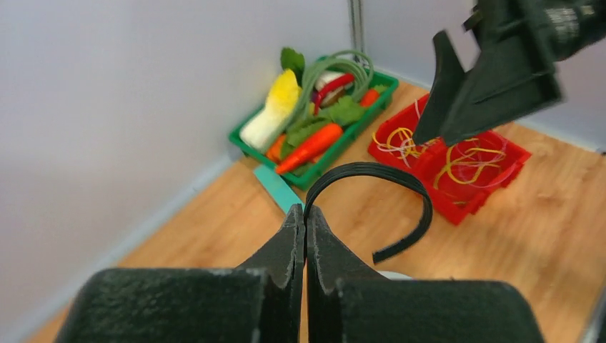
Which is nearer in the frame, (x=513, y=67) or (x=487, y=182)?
(x=513, y=67)

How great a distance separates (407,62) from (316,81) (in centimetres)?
27.4

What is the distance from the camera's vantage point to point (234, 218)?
0.670 m

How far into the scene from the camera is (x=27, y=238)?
1.756 ft

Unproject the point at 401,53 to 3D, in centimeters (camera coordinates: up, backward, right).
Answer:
(33.4, -85.3, 25.7)

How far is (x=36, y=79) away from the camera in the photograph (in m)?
0.448

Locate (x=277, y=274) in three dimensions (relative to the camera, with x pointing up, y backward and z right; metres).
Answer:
(-0.023, -0.072, -0.007)

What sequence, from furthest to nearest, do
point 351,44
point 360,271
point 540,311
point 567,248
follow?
point 351,44, point 567,248, point 540,311, point 360,271

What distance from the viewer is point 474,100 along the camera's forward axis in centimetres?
22.8

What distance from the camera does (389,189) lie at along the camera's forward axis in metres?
0.643

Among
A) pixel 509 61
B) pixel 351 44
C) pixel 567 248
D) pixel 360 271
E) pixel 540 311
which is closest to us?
pixel 360 271

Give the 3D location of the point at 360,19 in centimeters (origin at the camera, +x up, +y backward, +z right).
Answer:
(43.6, -86.5, 14.6)

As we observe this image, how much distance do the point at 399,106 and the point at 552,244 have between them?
0.431 meters

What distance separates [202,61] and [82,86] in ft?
0.707

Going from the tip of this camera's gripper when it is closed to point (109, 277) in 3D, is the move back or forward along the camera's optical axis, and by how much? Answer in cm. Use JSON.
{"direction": "back", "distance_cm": 11.6}

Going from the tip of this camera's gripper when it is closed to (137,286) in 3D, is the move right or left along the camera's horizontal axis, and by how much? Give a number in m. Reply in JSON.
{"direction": "left", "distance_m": 0.017}

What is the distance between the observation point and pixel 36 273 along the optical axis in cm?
57.3

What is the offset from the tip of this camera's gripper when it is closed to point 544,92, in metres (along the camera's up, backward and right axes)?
(0.076, -0.068, 0.169)

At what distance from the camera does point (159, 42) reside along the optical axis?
0.544 m

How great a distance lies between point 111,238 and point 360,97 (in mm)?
643

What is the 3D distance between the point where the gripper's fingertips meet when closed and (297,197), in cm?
46.4

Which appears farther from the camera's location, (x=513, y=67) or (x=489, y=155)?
(x=489, y=155)

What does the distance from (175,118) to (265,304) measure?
667mm

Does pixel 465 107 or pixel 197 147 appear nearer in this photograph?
pixel 465 107

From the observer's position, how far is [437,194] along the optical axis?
56.7cm

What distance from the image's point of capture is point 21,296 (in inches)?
22.57

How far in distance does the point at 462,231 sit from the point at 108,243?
71.5 cm
